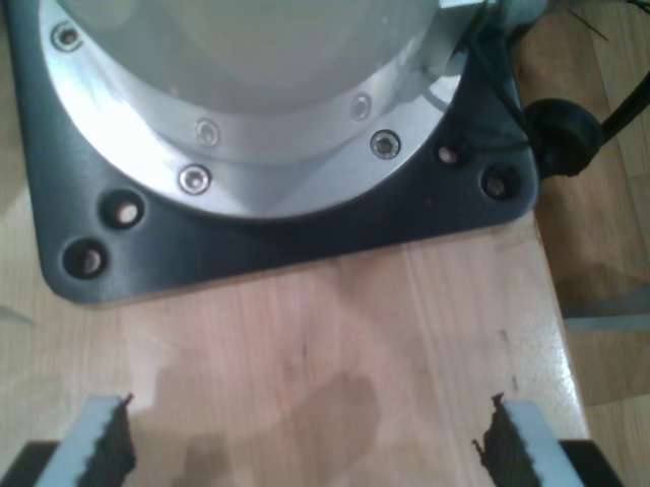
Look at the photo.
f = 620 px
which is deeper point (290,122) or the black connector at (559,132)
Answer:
The black connector at (559,132), by depth.
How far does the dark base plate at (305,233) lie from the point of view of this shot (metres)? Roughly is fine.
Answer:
I'd say 0.18 metres.
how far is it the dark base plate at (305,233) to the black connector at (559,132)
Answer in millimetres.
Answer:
Estimated: 81 millimetres.
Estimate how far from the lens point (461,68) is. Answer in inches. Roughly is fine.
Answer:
Approximately 7 inches.
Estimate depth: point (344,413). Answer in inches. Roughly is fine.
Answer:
Roughly 7 inches from the viewpoint.
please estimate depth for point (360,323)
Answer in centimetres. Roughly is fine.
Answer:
I'd estimate 18 centimetres.
